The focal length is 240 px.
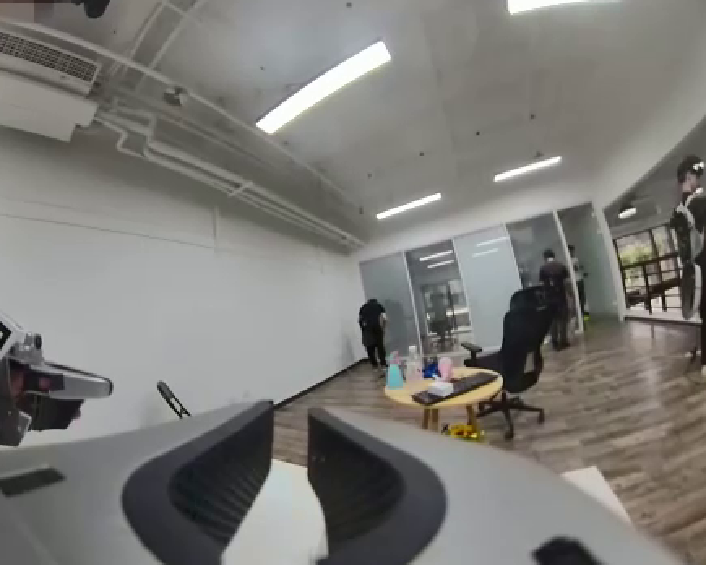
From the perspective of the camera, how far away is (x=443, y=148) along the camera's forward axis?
4234mm

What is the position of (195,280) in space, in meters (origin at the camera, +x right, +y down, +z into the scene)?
(-1.676, -0.028, 2.274)

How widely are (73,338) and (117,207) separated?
1299 mm

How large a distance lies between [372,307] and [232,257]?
275.3cm

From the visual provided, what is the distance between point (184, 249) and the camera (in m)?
2.214

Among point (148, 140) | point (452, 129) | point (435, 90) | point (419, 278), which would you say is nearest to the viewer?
point (148, 140)

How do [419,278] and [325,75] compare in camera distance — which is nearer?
[325,75]

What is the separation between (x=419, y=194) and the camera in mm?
5414

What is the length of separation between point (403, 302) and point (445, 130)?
348.5 centimetres

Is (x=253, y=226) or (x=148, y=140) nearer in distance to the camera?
(x=148, y=140)

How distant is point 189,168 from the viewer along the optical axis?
195.7 centimetres

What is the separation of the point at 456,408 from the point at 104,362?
3325 millimetres

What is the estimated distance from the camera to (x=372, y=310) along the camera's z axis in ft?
15.320

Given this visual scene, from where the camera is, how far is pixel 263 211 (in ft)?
11.957

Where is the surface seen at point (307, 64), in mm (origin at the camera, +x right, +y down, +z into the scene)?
(-347, -2310, 2065)

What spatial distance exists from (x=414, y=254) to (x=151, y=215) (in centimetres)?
500.8

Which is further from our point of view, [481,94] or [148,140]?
[481,94]

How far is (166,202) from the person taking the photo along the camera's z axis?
210.0 centimetres

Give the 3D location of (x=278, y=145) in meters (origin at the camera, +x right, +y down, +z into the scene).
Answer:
(-0.731, -1.468, 2.313)

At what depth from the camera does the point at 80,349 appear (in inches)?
43.34

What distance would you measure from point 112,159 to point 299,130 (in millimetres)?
2440

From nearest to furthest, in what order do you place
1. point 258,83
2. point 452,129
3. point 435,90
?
point 258,83
point 435,90
point 452,129

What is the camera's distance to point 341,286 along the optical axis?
552.2cm
